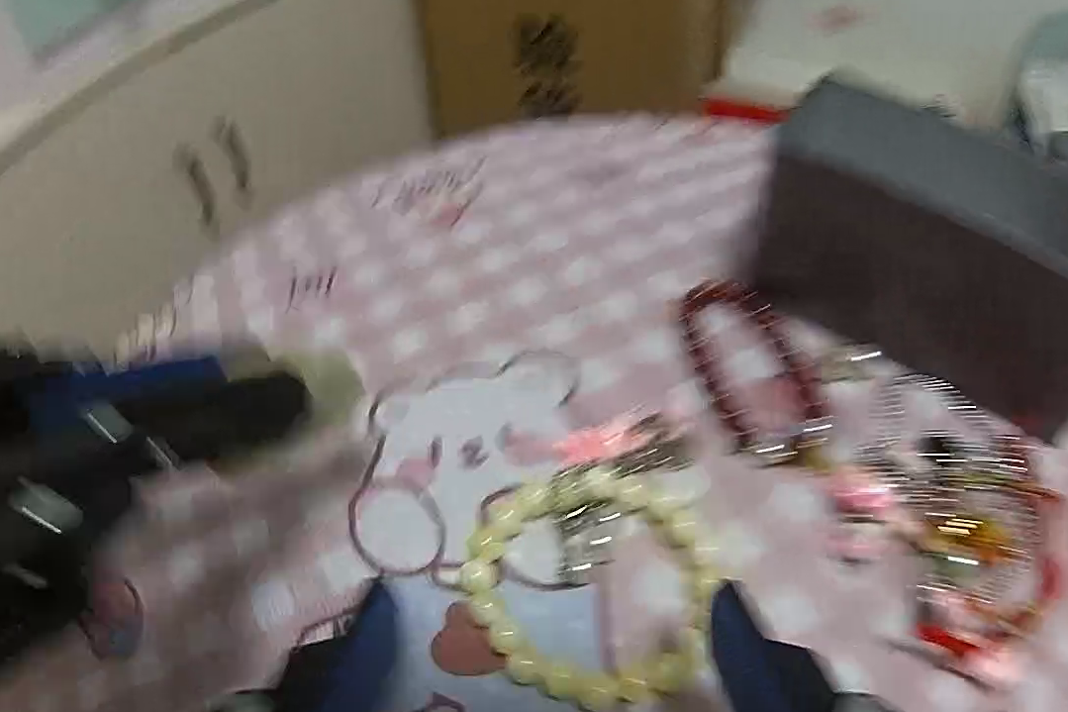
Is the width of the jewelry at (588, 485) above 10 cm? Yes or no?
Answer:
no
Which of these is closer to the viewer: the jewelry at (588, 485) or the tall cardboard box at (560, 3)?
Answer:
the jewelry
